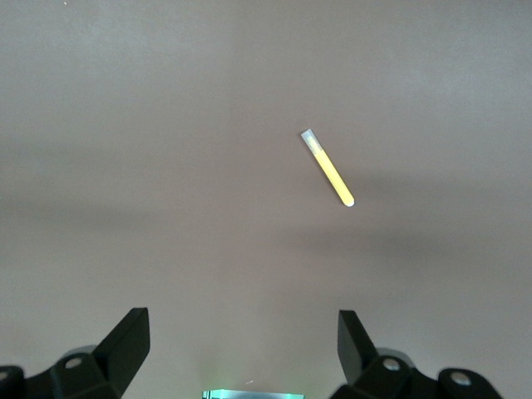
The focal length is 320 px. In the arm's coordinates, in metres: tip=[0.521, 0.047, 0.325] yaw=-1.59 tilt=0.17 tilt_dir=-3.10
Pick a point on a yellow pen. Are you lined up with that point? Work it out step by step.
Yellow pen: pixel (328, 169)
Where the gripper would land: (256, 178)
Gap right in the image ≈ 0.107 m
Gap up in the image ≈ 0.014 m
Image right, in the arm's axes = (cos(yaw), sin(yaw)) = (cos(-1.59), sin(-1.59)) = (-0.019, -1.000)
Image up, in the arm's axes = (-sin(yaw), cos(yaw)) = (1.000, -0.019)
Move = gap right × image right + gap up × image up = 0.107 × (-0.019, -1.000) + 0.014 × (1.000, -0.019) = (0.012, -0.107) m
New position = tip + move = (0.521, 0.047) + (0.012, -0.107) = (0.533, -0.060) m
Distance to move = √(0.012² + (-0.107)²) = 0.108 m
Lined up (within 0.02 m)? 0.108 ≥ 0.02, so no
